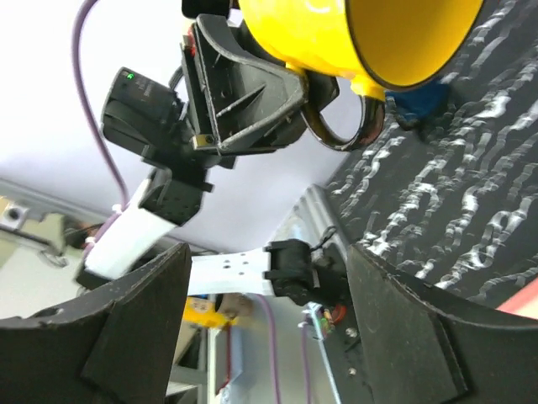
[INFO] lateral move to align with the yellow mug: right by 0.054 metres
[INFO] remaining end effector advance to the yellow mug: 0.072 metres
